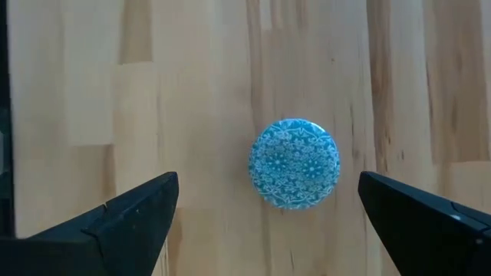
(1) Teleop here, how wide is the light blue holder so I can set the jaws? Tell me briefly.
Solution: The light blue holder: about 2.3 inches.
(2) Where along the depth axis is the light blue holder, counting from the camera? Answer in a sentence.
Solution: That's 6.3 inches.
